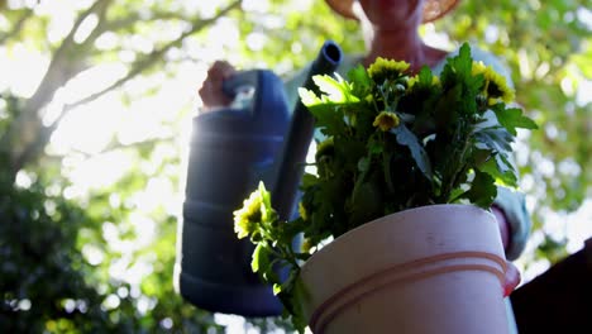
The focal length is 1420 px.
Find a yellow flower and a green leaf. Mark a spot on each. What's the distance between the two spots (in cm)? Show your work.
Yellow flower: at (248, 215), depth ~ 151.8 cm
Green leaf: at (414, 148), depth ~ 143.7 cm
Offset in the image plane ~ 18.4 cm
Depth offset = 151.8 - 143.7 = 8.1 cm
Straight-line distance = sqrt(offset in the image plane**2 + depth offset**2) = sqrt(18.4**2 + 8.1**2) = 20.1 cm
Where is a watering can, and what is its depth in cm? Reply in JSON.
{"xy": [233, 180], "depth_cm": 190.0}
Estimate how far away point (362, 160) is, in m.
1.454
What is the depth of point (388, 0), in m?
1.832
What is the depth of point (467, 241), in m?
1.388
